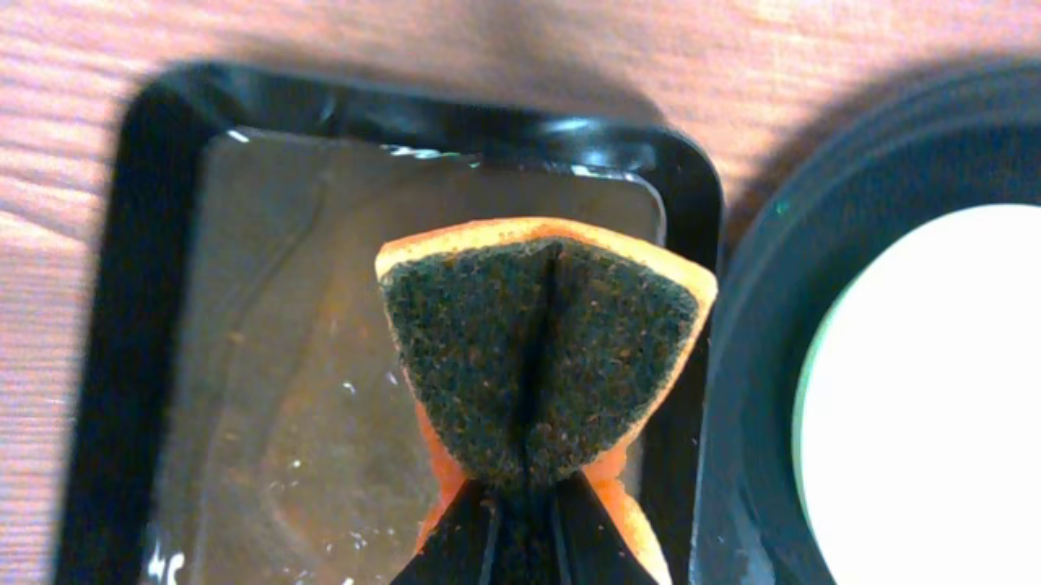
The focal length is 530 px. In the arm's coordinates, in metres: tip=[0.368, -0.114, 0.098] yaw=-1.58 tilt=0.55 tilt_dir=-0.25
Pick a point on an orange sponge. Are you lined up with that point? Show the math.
Orange sponge: at (545, 351)
Spot straight below the gripper: (520, 480)
Gap right in the picture ≈ 0.002 m
Gap up in the picture ≈ 0.024 m
Picture right, in the arm's axes = (cos(yaw), sin(yaw)) = (cos(-1.58), sin(-1.58)) = (-0.009, -1.000)
Picture up, in the arm's axes = (-sin(yaw), cos(yaw)) = (1.000, -0.009)
Move = gap right × picture right + gap up × picture up = 0.002 × (-0.009, -1.000) + 0.024 × (1.000, -0.009) = (0.024, -0.002) m
Goal = tip + move = (0.368, -0.114) + (0.024, -0.002) = (0.392, -0.116) m
Distance to move = √(0.024² + (-0.002)²) = 0.024 m
Lined up (within 0.02 m)? 0.024 ≥ 0.02, so no
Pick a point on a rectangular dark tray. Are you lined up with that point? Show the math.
Rectangular dark tray: at (147, 325)
Spot straight below the gripper: (520, 480)
Gap right in the picture ≈ -0.109 m
Gap up in the picture ≈ 0.027 m
Picture right, in the arm's axes = (cos(yaw), sin(yaw)) = (cos(-1.58), sin(-1.58)) = (-0.009, -1.000)
Picture up, in the arm's axes = (-sin(yaw), cos(yaw)) = (1.000, -0.009)
Move = gap right × picture right + gap up × picture up = -0.109 × (-0.009, -1.000) + 0.027 × (1.000, -0.009) = (0.028, 0.109) m
Goal = tip + move = (0.368, -0.114) + (0.028, 0.109) = (0.396, -0.005) m
Distance to move = √(0.028² + 0.109²) = 0.113 m
Lined up (within 0.02 m)? 0.113 ≥ 0.02, so no
